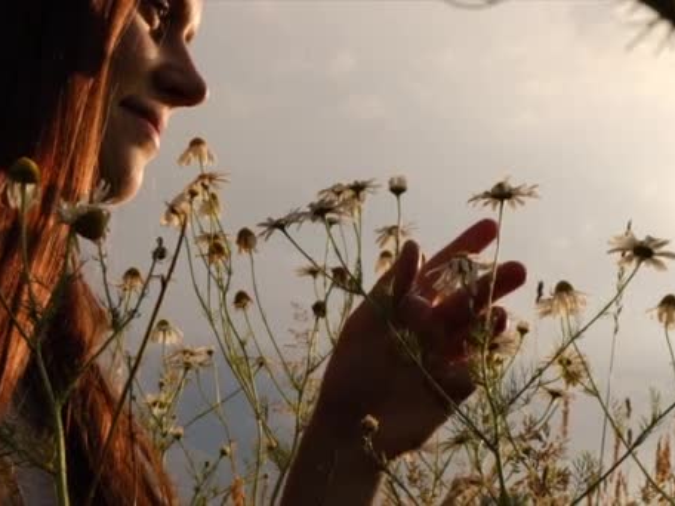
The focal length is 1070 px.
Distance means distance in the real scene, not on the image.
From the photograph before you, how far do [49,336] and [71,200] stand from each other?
1.33 feet

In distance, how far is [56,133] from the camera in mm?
1566

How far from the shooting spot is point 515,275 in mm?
1635

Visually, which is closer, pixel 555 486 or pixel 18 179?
pixel 18 179

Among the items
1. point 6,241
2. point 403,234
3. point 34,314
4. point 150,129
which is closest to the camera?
point 34,314

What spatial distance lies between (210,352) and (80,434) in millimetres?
714

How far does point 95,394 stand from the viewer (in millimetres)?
1884

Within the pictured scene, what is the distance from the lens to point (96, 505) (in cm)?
182

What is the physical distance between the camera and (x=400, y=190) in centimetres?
214

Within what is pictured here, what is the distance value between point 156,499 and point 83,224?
88 cm

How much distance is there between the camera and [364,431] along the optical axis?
1.69 metres

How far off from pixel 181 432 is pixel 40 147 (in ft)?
3.26

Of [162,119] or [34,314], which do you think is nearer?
[34,314]

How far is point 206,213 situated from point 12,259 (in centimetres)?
91

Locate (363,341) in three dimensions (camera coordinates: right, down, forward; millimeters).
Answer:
(45, 154, 1867)

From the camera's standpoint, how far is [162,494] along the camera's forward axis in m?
1.85

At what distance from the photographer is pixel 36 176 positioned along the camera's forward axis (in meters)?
1.10

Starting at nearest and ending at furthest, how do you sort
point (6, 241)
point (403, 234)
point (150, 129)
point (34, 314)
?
point (34, 314) → point (6, 241) → point (150, 129) → point (403, 234)

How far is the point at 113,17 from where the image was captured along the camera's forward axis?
1630mm

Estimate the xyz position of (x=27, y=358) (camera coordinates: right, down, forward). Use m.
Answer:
(-0.46, 0.16, 1.57)

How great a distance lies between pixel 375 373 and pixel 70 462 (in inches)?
21.2

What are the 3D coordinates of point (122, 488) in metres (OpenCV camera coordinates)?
(-0.36, 0.39, 1.78)

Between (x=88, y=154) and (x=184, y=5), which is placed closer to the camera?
(x=88, y=154)
